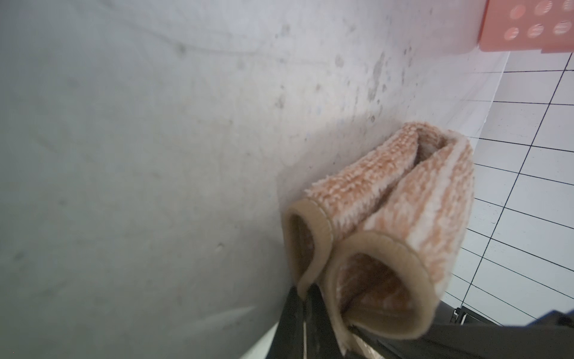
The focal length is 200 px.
Is the camera closer to the spot at pixel <276, 338> than to the spot at pixel <133, 201>? Yes or no? Answer: No.
Depth to the spot at pixel <305, 325>, please. A rough figure will do. Answer in a sentence. Answer: It's about 70 mm away.
the spot at pixel <287, 330> further than 39 mm from cam
Yes or no? Answer: Yes.
What distance is the spot at pixel <329, 49> from the camera at? A rough figure will do. Tell me briefly. Answer: Roughly 63 mm from the viewpoint.
